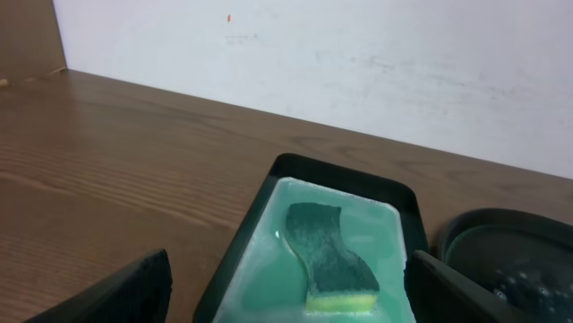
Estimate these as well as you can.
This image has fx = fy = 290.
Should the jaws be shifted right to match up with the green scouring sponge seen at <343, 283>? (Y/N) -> Y
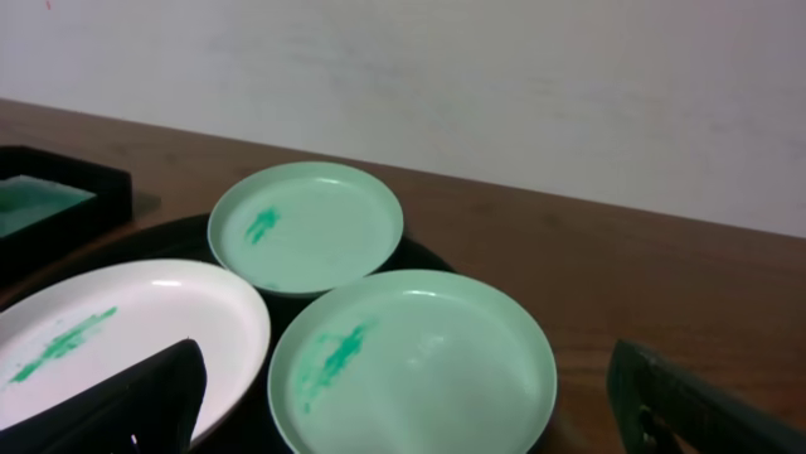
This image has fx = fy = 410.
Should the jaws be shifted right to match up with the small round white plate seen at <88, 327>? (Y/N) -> N
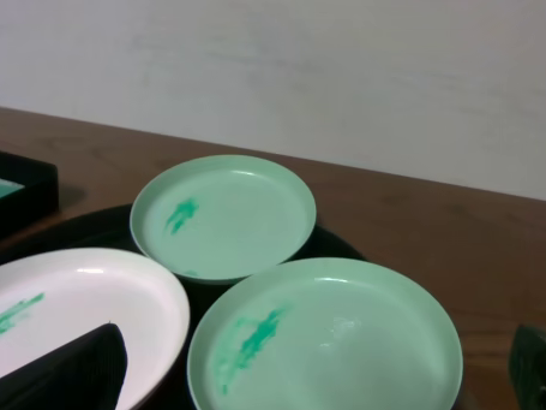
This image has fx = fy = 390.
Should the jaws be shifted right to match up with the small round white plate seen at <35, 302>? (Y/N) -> N
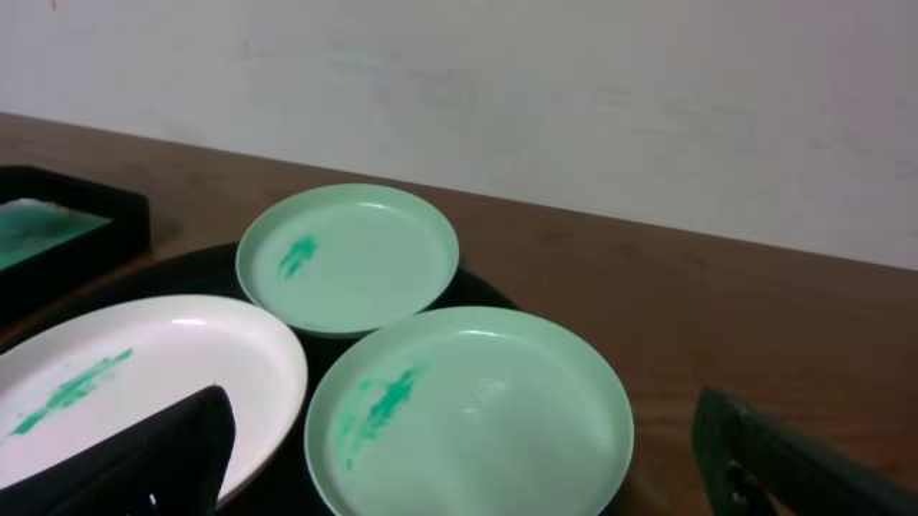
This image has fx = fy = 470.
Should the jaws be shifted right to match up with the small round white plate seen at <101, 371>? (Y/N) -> N
